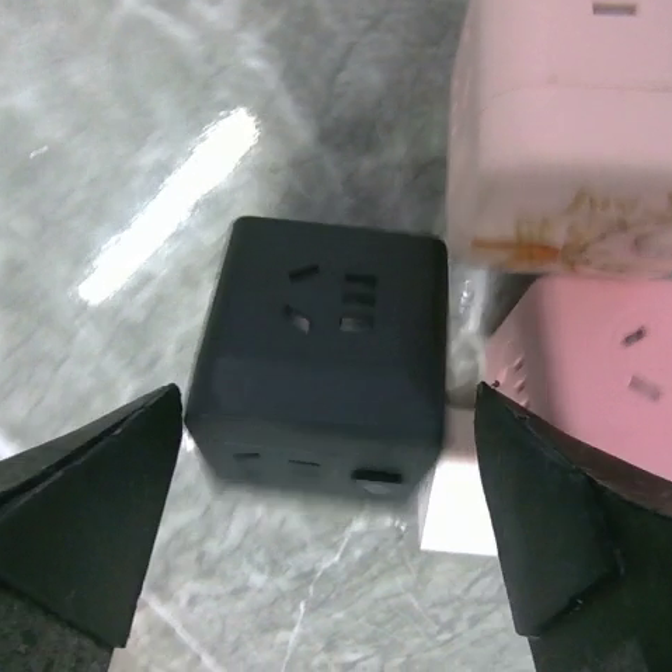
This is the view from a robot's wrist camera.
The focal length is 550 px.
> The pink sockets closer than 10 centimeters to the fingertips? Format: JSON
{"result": true}
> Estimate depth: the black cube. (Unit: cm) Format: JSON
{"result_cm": 13}
